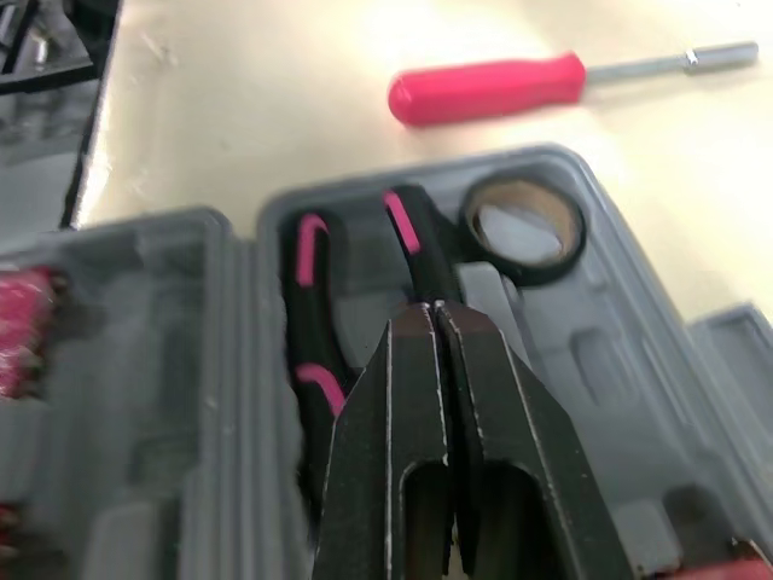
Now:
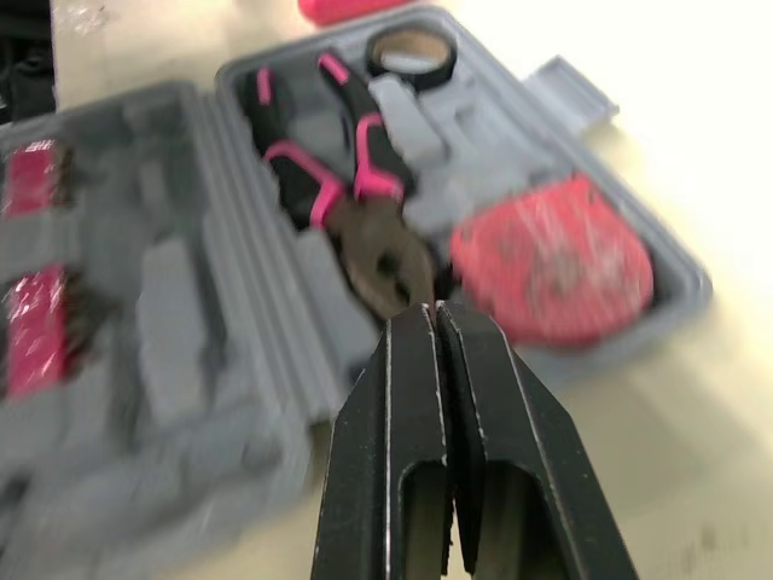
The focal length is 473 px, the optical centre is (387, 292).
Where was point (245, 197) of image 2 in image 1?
[253, 441]
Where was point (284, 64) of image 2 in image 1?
[348, 212]
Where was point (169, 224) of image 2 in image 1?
[152, 444]
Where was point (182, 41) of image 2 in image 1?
[242, 114]
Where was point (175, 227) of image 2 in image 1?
[158, 454]
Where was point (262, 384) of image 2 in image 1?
out of view
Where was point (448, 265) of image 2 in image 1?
out of view
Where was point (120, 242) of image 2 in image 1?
[87, 455]
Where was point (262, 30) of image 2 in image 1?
[338, 117]
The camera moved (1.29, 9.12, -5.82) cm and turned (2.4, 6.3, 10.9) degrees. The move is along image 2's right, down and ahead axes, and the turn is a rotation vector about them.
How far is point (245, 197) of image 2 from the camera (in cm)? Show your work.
In image 1: (253, 441)
Lens distortion: small
Without the rotation = (253, 441) rotated by (-2.4, -6.3, -10.9) degrees = (227, 498)
Parallax in y = 498 - 197 = 301 px
Pixels from centre = 498 - 292 = 206 px
Depth = (focal length * move down - pixels from centre * move ahead) / parallax = (473 * 9.12 - 206 * (-5.82)) / 301 = (4313.76 - (-1198.92)) / 301 = 5512.68 / 301 = 18.3 cm
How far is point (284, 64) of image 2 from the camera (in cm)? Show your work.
In image 1: (348, 212)
Lens distortion: small
Without the rotation = (348, 212) rotated by (-2.4, -6.3, -10.9) degrees = (283, 245)
Parallax in y = 245 - 64 = 181 px
Pixels from centre = 245 - 292 = -47 px
Depth = (focal length * move down - pixels from centre * move ahead) / parallax = (473 * 9.12 - (-47) * (-5.82)) / 181 = (4313.76 - 273.54) / 181 = 4040.22 / 181 = 22.3 cm
